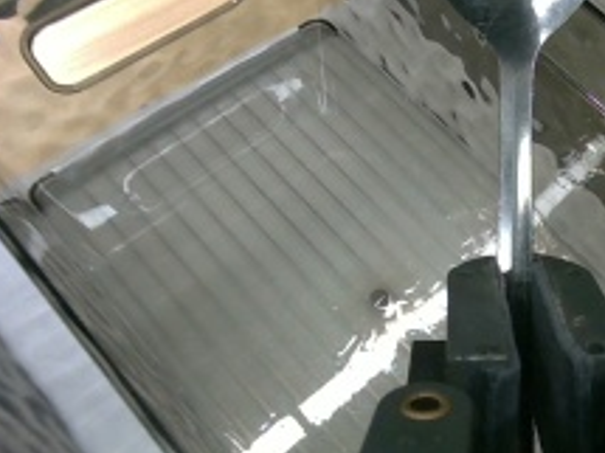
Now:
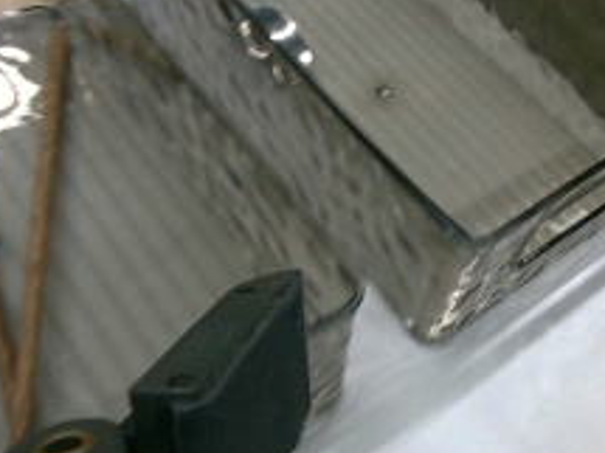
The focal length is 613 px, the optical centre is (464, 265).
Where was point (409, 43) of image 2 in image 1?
[409, 193]
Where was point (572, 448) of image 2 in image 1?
out of view
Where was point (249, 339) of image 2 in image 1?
on the gripper
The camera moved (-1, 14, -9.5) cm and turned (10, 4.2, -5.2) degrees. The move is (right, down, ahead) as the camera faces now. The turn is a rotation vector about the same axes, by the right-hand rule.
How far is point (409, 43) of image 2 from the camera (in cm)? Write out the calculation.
Same point in image 1: (409, 193)
Lens distortion: small
With the camera's turn undone = (409, 193) rotated by (-10, -4.2, 5.2) degrees = (366, 293)
Disparity in y = 293 - 43 = 250 px
Pixels from centre = 293 - 265 = 28 px
Depth = (focal length * move down - pixels from centre * move ahead) / disparity = (613 * 14 - 28 * (-9.5)) / 250 = (8582 - (-266)) / 250 = 8848 / 250 = 35.4 cm
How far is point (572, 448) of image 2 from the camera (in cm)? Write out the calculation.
Same point in image 1: out of view, so can't triangulate
Depth by eye ≈ 23.9 cm
